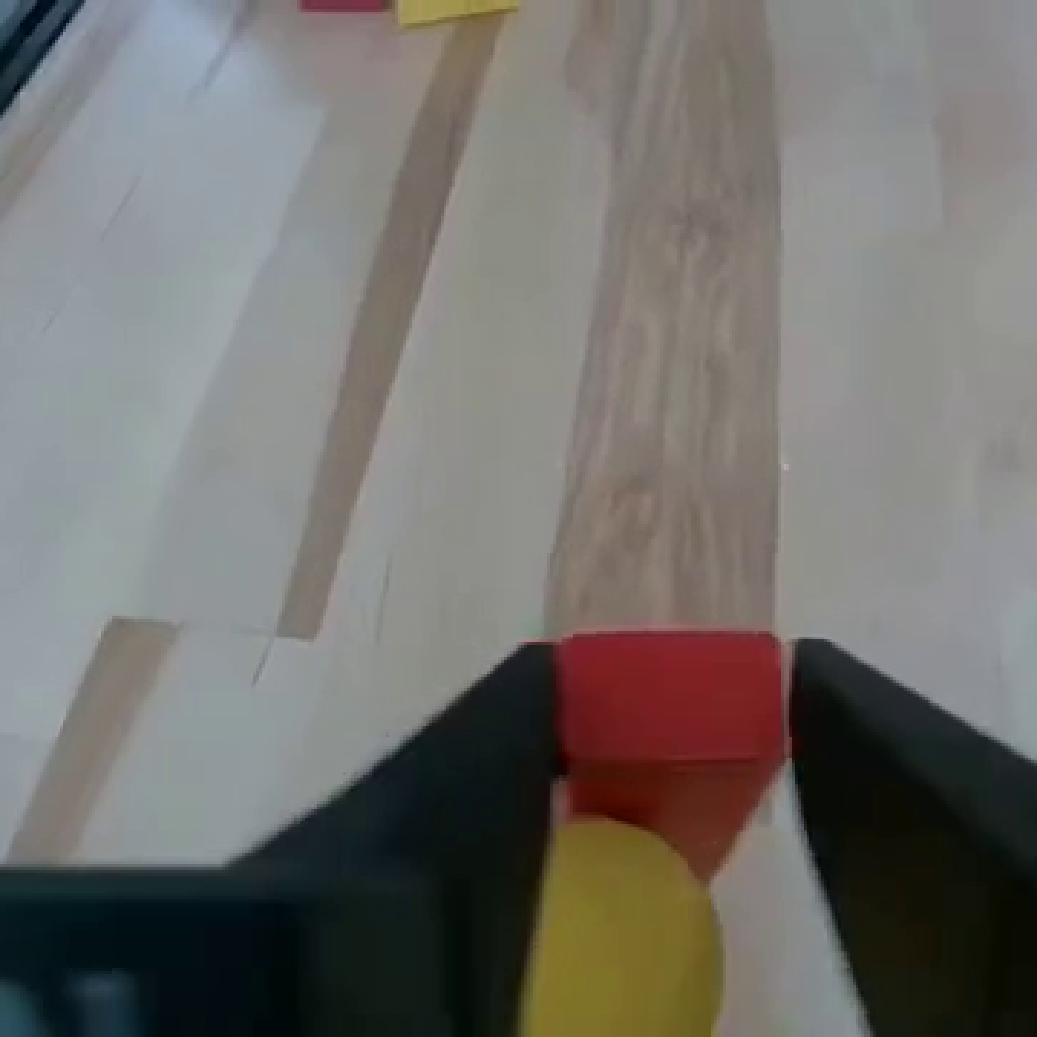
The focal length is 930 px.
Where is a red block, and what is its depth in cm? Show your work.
Position in the image: (672, 692)
Endpoints: (568, 756), (784, 756)
Span in pixels = 784 - 568 = 216 px
Physical span: about 2.1 cm
Distance from the camera = focal length * physical span / span in pixels = 930 * 2.1 / 216 = 9.0 cm
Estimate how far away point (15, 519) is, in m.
0.201
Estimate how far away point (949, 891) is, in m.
0.066
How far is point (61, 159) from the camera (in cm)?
26.8
